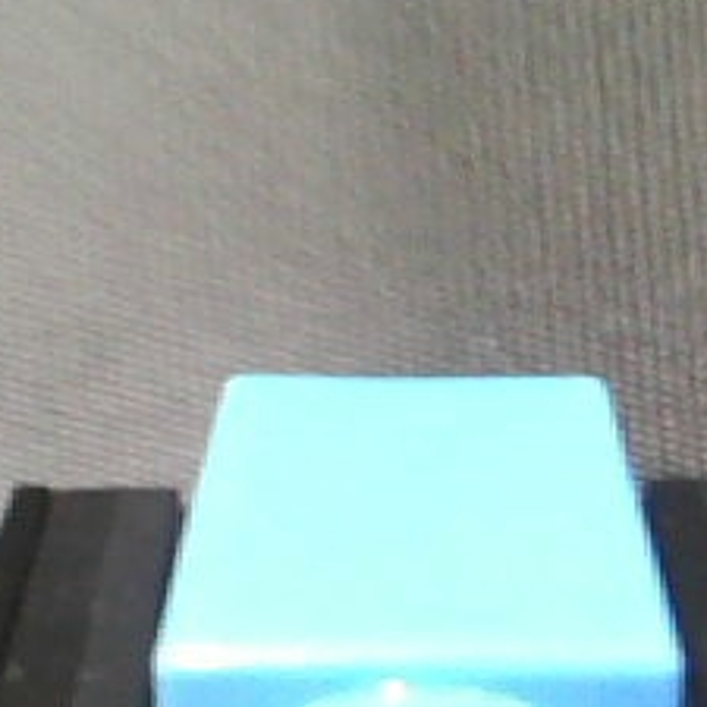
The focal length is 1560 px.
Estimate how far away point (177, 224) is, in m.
0.222
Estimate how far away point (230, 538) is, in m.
0.090
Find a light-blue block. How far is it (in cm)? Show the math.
Pixel: (422, 667)
Endpoints: (155, 680), (680, 680)
Apparent size = 680 - 155 = 525 px
Actual size ≈ 2.7 cm
Distance = focal length · actual size / apparent size = 1560 · 2.7 / 525 = 8.0 cm
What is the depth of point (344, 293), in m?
0.221
